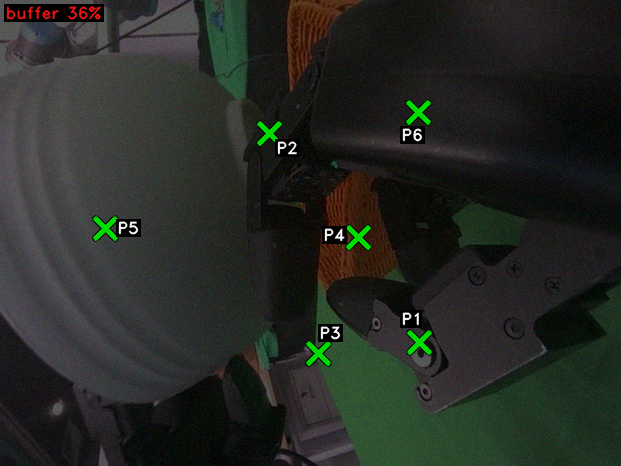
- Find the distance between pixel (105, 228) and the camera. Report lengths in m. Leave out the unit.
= 0.144
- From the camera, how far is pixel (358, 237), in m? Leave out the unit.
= 0.325
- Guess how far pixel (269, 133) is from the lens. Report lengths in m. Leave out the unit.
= 0.149
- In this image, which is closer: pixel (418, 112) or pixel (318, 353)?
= pixel (418, 112)
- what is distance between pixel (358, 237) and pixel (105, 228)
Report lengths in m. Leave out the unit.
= 0.219
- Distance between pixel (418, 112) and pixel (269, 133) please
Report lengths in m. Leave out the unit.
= 0.084
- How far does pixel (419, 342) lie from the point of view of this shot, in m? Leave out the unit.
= 0.108
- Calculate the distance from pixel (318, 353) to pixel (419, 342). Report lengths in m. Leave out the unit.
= 0.815
